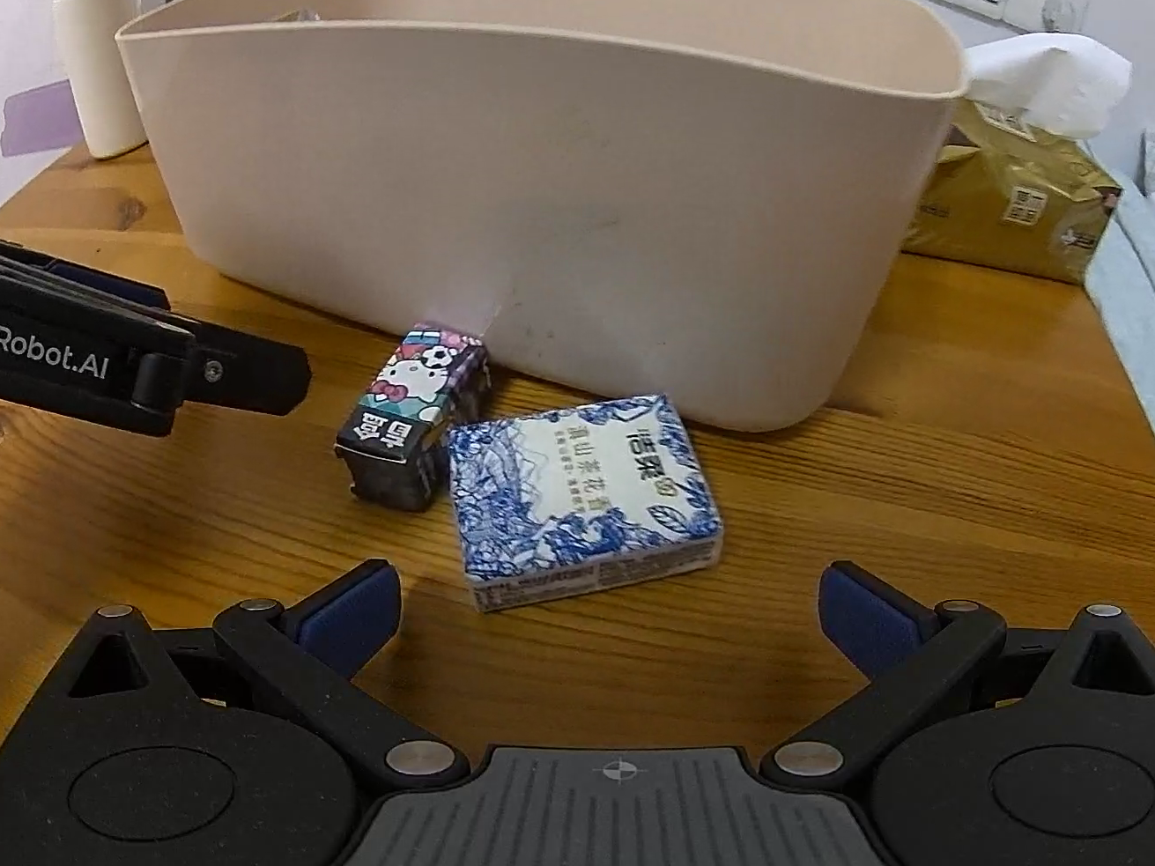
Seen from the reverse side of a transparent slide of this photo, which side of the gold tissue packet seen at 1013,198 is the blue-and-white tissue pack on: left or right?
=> right
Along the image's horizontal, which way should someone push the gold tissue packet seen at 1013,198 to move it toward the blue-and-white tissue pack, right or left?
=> left
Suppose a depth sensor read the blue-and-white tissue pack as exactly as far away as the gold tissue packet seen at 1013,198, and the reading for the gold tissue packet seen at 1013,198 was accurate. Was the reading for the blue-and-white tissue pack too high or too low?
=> too high
